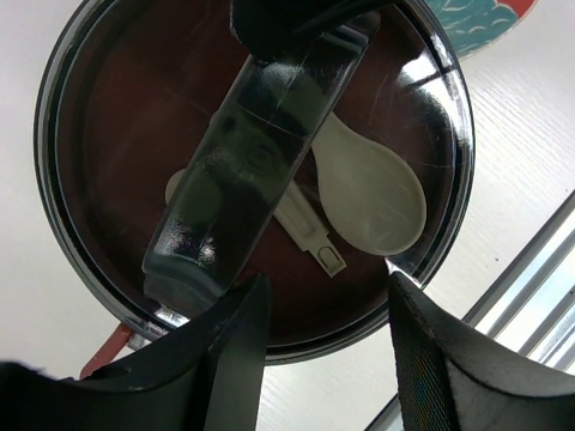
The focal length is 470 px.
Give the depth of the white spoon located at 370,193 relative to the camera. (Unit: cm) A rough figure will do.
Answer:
Approximately 16 cm.
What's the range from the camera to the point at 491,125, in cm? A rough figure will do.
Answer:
About 32 cm.
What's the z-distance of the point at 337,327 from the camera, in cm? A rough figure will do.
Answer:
It's about 16 cm away.
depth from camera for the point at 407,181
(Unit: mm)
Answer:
About 156 mm from the camera.
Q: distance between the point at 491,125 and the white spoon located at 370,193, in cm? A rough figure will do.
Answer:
About 21 cm, straight-line.
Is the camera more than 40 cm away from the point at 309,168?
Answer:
No.
